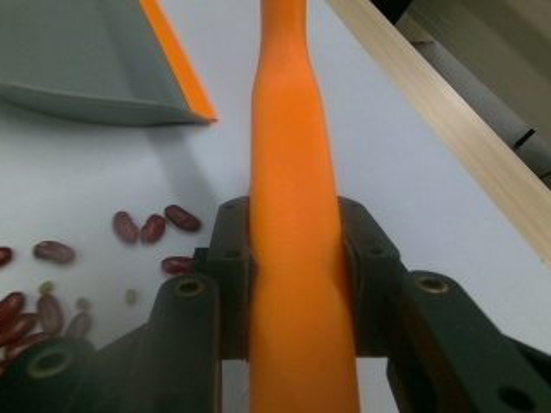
Is the camera closer to the spot at (33, 167) than to the spot at (546, 307)? Answer yes or no.
yes
Of the spot at (372, 30) and the spot at (357, 241), is the latter farther from the camera? Answer yes or no.
no
Depth reading at the spot at (59, 174)?
That's 16.5 centimeters.
Depth of the spot at (331, 341) from the viewer?
It's about 7.3 centimeters away.
Please estimate how far the spot at (548, 85) lies from the spot at (357, 241).
About 137.1 centimeters.
